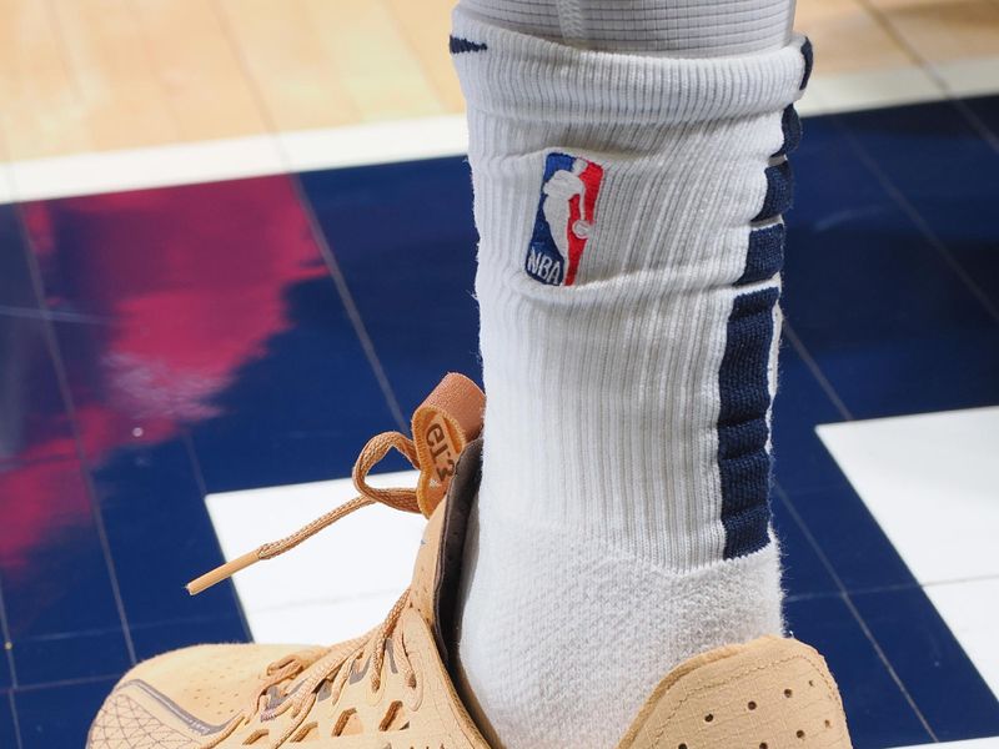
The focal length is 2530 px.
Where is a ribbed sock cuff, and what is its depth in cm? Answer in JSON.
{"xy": [617, 79], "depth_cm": 77.5}
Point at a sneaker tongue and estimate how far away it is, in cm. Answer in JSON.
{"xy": [447, 552], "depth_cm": 90.8}
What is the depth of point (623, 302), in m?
0.805
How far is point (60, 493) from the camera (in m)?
1.401
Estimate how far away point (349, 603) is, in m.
1.291
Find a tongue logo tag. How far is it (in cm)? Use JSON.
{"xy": [445, 436], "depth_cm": 96.4}
